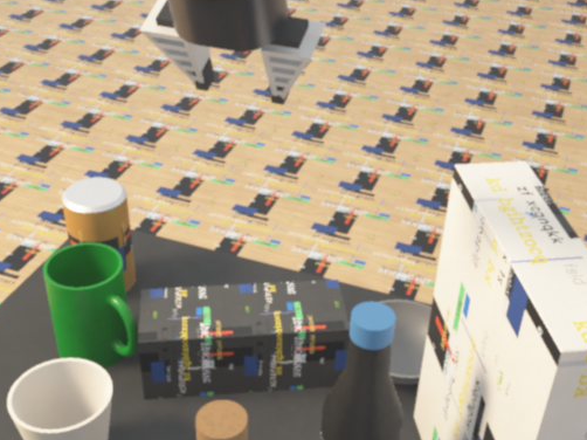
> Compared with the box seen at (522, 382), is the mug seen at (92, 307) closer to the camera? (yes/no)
No
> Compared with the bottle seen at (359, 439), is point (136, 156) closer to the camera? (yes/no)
No
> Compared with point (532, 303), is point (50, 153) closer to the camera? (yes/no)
No
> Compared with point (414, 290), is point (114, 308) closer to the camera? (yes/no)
Yes
